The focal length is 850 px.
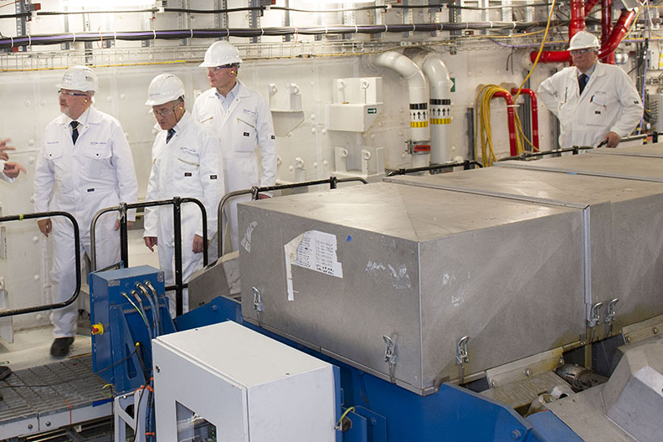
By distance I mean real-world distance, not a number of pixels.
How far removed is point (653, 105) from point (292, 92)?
569 cm

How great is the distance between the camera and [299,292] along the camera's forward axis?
9.36 feet

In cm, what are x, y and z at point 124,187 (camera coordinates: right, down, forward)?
(-135, -22, 546)

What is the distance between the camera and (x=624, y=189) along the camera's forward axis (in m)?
3.06

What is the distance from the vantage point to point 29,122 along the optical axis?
20.3 ft

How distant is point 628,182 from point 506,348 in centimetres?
102

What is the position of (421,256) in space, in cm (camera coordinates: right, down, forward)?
(25, 10, 232)

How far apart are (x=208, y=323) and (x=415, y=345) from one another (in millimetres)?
1563

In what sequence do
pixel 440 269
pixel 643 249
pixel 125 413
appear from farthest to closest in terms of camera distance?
pixel 125 413 > pixel 643 249 > pixel 440 269

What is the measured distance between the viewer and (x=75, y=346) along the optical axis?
5.48 meters

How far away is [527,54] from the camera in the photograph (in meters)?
9.73

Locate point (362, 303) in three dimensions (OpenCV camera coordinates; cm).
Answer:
(9, 25, 257)

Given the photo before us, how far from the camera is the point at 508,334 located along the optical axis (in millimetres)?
2569

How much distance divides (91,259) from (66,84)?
4.59 feet

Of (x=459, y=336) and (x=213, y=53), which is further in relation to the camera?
(x=213, y=53)

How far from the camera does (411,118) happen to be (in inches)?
327

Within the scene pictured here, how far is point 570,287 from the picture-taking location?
107 inches

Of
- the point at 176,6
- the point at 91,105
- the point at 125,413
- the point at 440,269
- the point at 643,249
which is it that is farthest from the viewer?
the point at 176,6

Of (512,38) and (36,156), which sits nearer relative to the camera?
(36,156)

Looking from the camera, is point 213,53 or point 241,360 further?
point 213,53

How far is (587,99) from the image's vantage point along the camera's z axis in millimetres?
7050

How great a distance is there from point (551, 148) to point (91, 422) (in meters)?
6.86

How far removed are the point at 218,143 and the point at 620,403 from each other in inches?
136
